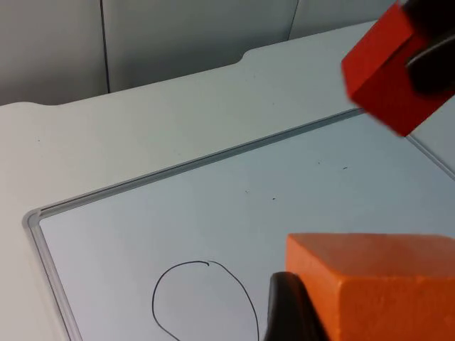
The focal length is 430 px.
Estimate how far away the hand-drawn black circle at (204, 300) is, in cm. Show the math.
Real span ≈ 10.7 cm
Endpoints: (153, 300), (251, 300)
Apparent span = 251 − 153 = 98 px
Depth = focal length × real span / apparent span = 430 × 10.7 / 98 = 46.9 cm
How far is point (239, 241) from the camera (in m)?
0.536
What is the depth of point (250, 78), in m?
0.790
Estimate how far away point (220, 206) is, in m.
0.571
